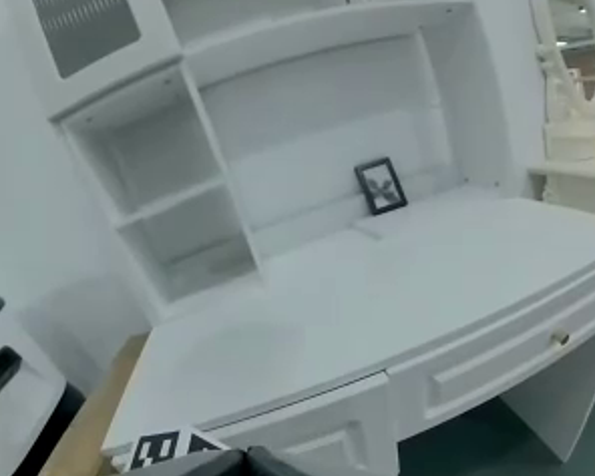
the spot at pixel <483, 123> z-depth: 32.5 in.
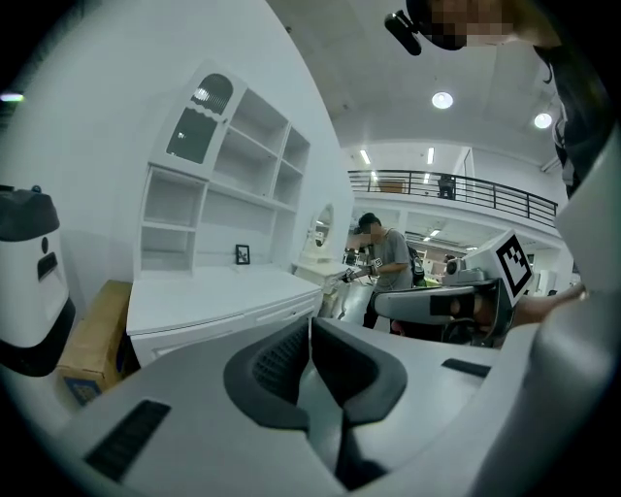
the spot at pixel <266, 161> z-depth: 39.4 in.
